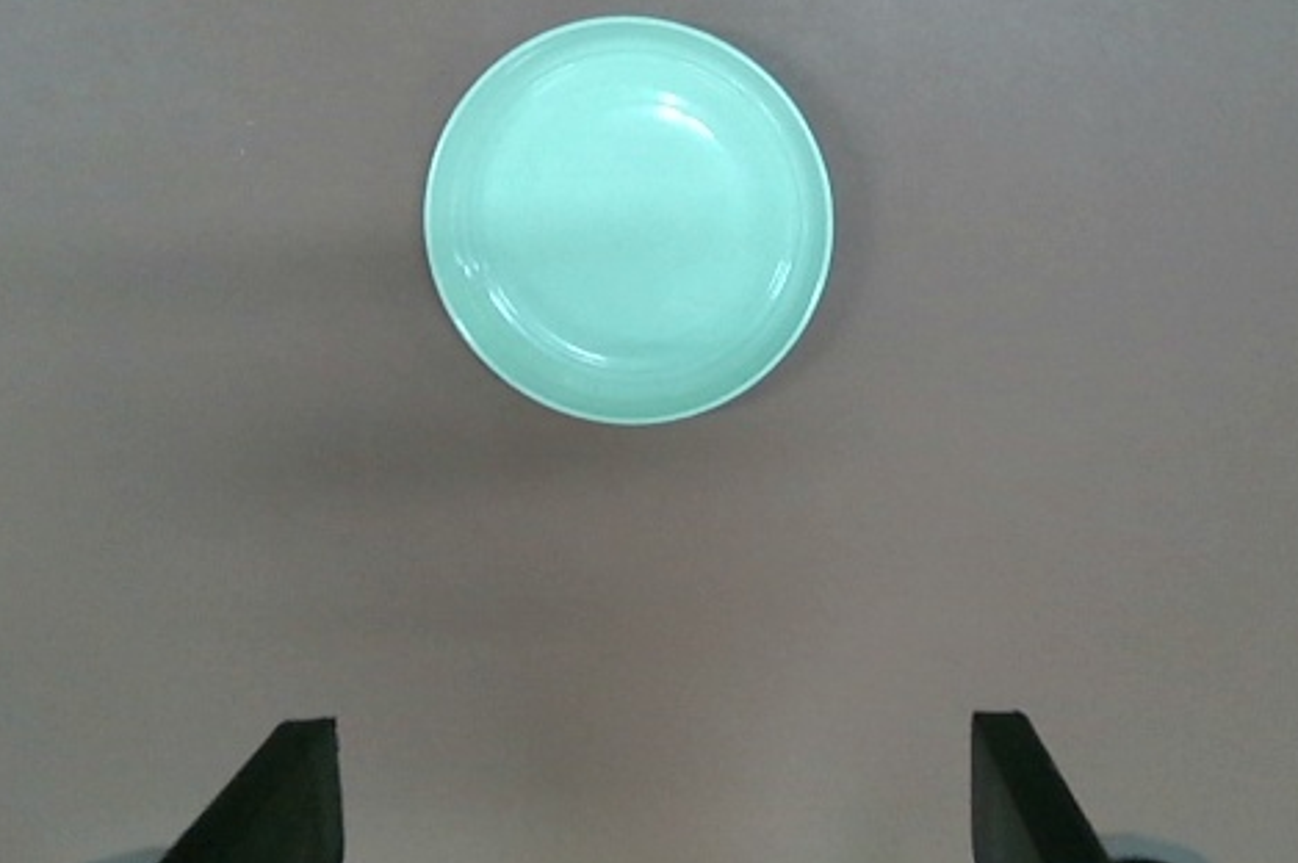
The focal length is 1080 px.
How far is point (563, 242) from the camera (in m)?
0.542
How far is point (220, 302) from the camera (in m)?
0.555
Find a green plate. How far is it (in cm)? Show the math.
Pixel: (624, 189)
Edge pixels: (424, 219), (831, 219)
Span in the image = 831 - 424 = 407 px
True span ≈ 19.7 cm
Depth = focal length · true span / span in the image = 1080 · 19.7 / 407 = 52.3 cm
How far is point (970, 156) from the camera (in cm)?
53.1
